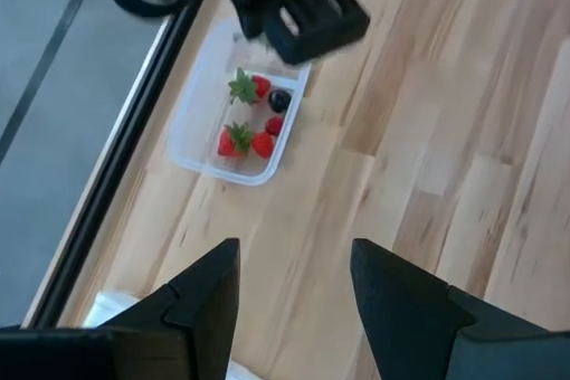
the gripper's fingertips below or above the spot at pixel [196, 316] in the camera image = Above
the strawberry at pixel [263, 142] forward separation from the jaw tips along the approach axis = 30 cm
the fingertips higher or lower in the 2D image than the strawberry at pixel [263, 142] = Lower
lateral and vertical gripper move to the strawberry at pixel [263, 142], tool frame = Left 2 cm, then down 3 cm
